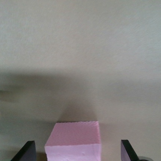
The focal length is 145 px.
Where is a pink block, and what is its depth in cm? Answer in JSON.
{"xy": [74, 136], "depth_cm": 16.5}
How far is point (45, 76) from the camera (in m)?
0.19
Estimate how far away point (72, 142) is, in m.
0.15
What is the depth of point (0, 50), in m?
0.19
